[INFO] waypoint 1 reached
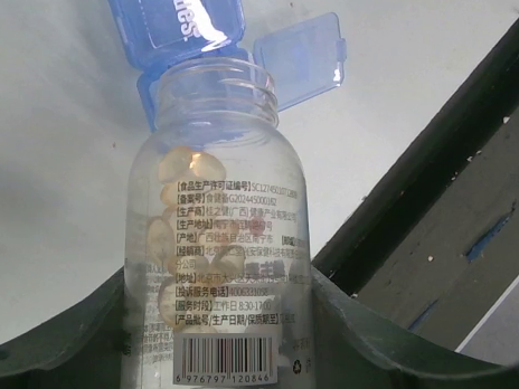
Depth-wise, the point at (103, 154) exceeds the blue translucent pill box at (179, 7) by 0.9 inches.
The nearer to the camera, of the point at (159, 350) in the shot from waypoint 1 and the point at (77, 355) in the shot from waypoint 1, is the point at (77, 355) in the shot from waypoint 1.
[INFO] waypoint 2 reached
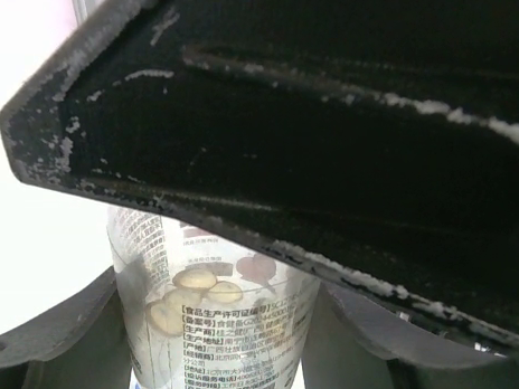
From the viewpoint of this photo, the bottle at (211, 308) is 3.7 inches away.
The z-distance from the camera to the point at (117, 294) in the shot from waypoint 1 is 4.3 inches.
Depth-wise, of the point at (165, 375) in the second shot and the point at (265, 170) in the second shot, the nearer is the point at (265, 170) in the second shot.
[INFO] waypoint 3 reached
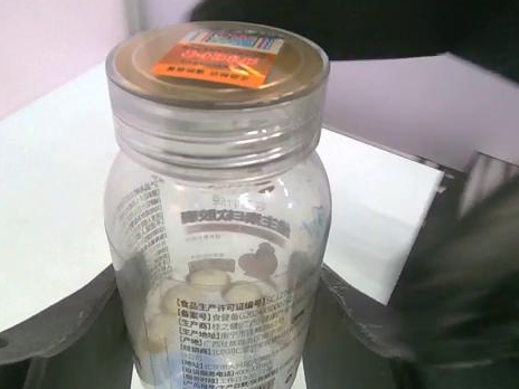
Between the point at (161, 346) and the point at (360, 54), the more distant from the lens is the point at (360, 54).
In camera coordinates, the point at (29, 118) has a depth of 30.3 inches.
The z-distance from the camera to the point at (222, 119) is 3.0 inches.
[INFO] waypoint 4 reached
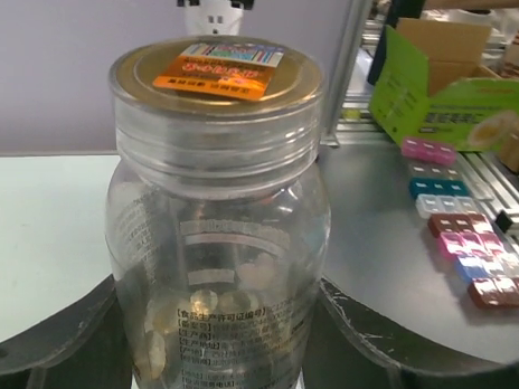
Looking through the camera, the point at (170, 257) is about 3.3 inches away.
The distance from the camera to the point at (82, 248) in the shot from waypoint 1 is 6.5 inches.
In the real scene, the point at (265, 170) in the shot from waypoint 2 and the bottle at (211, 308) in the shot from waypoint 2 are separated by 1.7 inches, point to point.
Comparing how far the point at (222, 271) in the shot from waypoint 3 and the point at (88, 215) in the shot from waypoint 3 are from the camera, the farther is the point at (88, 215) in the shot from waypoint 3.
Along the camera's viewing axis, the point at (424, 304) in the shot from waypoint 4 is 23.2 inches out.
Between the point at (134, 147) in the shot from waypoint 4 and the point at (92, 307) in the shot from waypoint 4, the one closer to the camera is the point at (134, 147) in the shot from waypoint 4.
